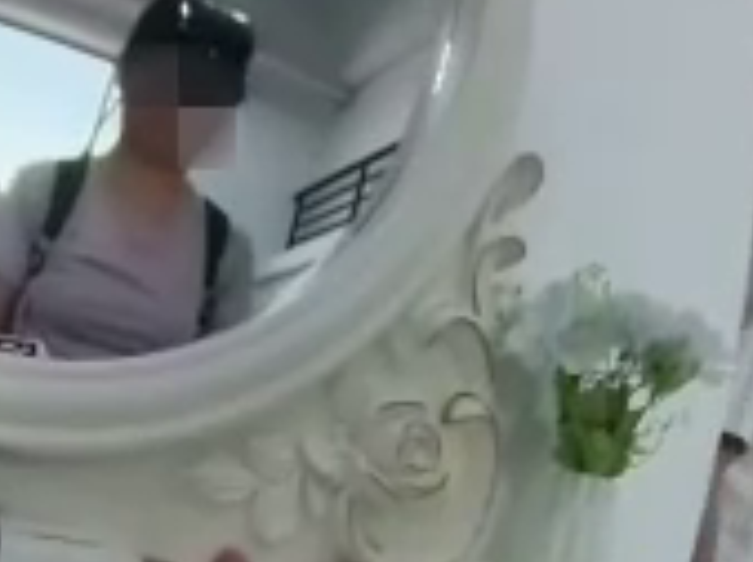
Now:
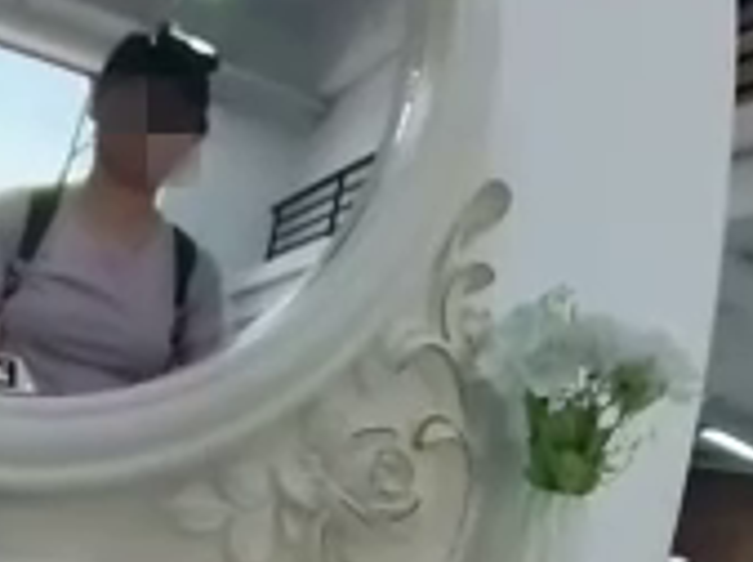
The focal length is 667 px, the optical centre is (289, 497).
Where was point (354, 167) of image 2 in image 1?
[377, 155]
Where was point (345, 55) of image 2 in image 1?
[370, 43]
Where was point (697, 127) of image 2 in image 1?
[729, 114]
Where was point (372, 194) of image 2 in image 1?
[398, 175]
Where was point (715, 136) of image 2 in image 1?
[747, 125]
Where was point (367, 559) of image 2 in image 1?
[393, 536]
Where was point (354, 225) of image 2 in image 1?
[380, 205]
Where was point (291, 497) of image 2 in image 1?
[317, 469]
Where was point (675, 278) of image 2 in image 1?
[706, 264]
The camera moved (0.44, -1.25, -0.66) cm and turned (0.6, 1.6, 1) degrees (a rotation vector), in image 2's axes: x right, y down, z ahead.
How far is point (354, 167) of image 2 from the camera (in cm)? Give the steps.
Match in image 1: (377, 155)
Lens distortion: too large to triangulate
Depth ≈ 41.4 cm
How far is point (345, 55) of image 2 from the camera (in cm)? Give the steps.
Match in image 1: (370, 43)
Lens distortion: too large to triangulate
Depth ≈ 40.6 cm
